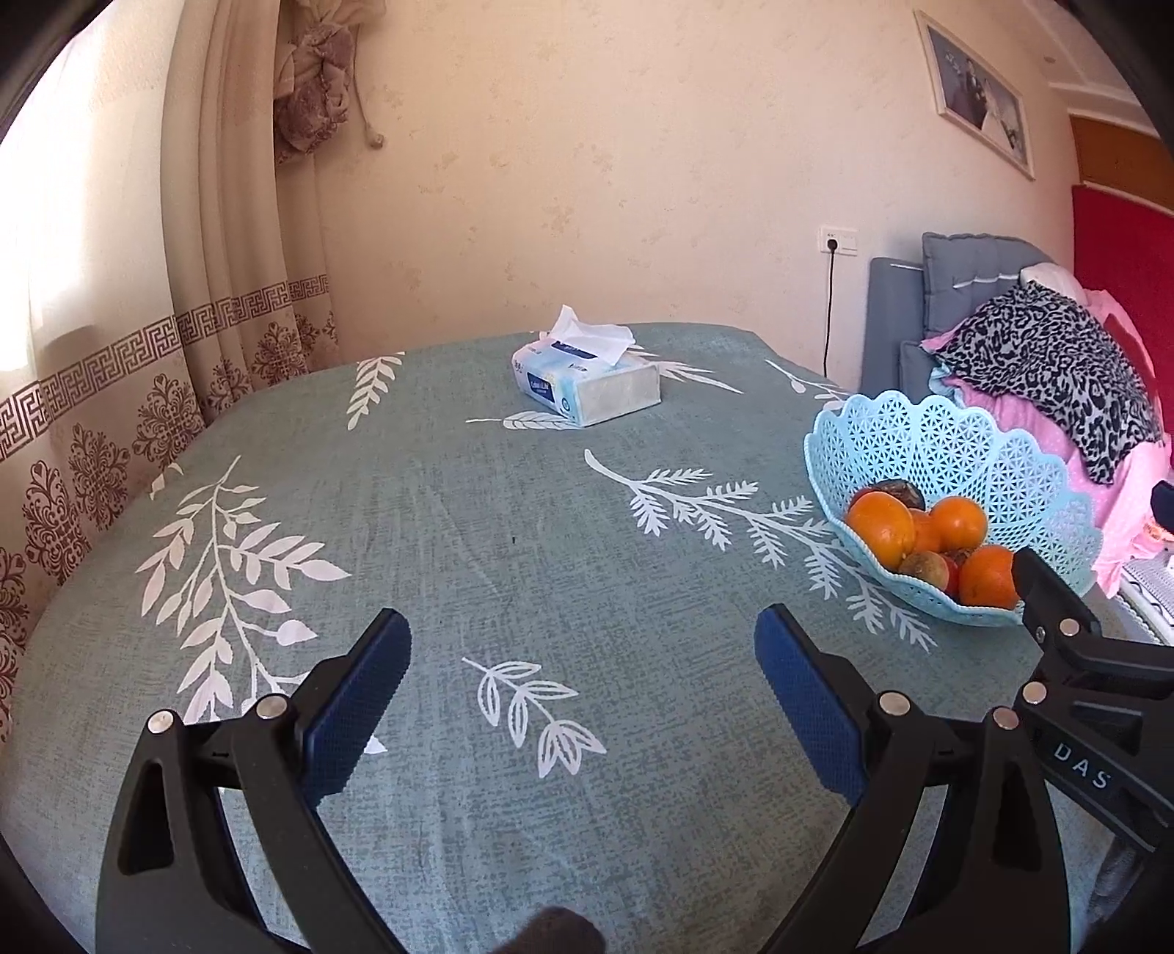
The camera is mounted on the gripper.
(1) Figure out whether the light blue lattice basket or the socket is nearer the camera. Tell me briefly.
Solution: The light blue lattice basket.
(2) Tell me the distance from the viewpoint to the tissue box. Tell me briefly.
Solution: Depth: 366 millimetres.
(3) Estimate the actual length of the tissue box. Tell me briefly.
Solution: Around 147 millimetres, longest side.
